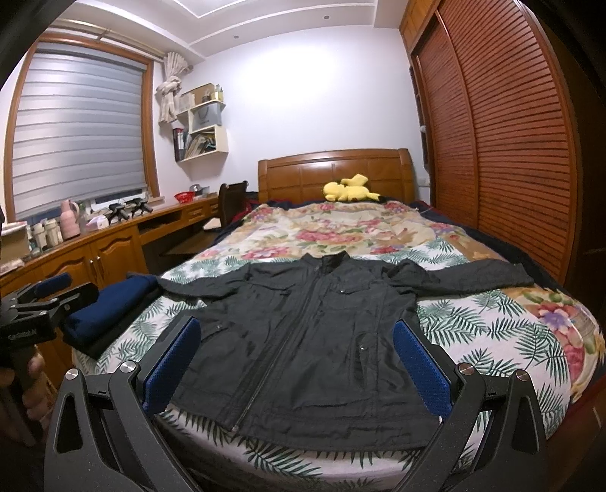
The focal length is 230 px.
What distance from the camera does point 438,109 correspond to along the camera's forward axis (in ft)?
4.008

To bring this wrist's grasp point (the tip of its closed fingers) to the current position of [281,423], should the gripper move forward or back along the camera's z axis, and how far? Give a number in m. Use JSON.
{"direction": "forward", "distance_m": 0.116}

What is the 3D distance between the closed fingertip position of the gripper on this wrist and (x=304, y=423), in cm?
22.2

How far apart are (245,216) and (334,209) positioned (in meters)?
0.693

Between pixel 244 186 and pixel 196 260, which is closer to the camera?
pixel 196 260

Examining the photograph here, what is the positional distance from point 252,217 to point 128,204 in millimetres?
1047

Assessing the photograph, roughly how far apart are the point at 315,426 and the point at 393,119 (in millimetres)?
2372

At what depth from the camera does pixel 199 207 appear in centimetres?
196.0

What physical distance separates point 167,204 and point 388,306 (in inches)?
86.58

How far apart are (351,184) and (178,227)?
1.484m

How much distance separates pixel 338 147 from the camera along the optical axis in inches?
80.53

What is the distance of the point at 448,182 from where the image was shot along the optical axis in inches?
52.00

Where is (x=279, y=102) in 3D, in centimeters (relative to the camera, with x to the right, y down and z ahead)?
(-16.4, -150.1, 200.5)

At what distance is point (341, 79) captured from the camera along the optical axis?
1812 mm

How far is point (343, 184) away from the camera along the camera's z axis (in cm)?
194.7

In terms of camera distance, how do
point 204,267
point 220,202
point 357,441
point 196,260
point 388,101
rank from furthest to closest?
1. point 388,101
2. point 220,202
3. point 196,260
4. point 204,267
5. point 357,441

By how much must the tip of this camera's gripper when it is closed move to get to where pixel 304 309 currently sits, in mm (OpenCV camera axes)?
(20, 105, 424)

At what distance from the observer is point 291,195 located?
211.9 cm

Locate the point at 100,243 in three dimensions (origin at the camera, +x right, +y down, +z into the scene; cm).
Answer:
(-109.0, -3.9, 95.5)

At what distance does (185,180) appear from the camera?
2.293 meters

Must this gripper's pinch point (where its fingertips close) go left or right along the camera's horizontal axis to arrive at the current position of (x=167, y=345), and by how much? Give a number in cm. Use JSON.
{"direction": "left", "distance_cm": 5.5}

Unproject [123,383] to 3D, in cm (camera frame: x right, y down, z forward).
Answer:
(-5.9, 4.6, 5.4)

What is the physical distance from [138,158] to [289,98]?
1.572 m

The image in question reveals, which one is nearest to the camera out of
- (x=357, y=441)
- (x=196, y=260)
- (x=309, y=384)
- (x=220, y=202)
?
(x=357, y=441)

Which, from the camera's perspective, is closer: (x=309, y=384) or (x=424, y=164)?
(x=309, y=384)

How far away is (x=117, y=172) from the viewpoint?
1.444 m

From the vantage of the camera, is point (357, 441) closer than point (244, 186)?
Yes
